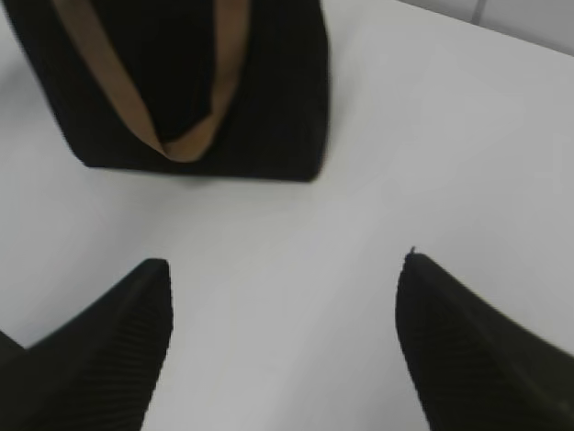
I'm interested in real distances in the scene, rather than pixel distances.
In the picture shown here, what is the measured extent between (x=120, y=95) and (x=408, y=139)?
271 mm

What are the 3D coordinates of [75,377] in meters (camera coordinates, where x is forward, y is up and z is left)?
(0.070, -0.025, 0.032)

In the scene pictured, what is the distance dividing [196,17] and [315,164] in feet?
0.558

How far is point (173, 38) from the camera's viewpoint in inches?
12.97

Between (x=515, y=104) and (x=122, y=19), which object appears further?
(x=515, y=104)

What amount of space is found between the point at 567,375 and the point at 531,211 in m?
0.381

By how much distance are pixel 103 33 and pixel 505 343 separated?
33.3 centimetres

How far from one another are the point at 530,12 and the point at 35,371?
57.0 cm

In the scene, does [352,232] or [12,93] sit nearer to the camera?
[352,232]

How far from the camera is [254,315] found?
380mm

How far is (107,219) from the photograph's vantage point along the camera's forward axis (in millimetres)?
432

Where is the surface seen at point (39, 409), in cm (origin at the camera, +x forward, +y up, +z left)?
(6.1, -2.5, 3.2)

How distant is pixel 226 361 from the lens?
365 millimetres

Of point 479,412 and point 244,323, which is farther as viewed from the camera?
point 244,323

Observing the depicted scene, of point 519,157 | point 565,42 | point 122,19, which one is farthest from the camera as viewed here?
point 565,42

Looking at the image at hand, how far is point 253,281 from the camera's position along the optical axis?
394mm

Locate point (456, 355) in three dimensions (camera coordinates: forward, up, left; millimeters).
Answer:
(87, -27, -32)

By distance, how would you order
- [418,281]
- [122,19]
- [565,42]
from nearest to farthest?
[418,281]
[122,19]
[565,42]

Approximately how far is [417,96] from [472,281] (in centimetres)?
20.5

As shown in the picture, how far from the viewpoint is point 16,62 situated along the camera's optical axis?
53.6 cm

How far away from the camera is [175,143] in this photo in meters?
0.392

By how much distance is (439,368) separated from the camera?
0.096 meters

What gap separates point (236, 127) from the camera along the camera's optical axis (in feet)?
1.280
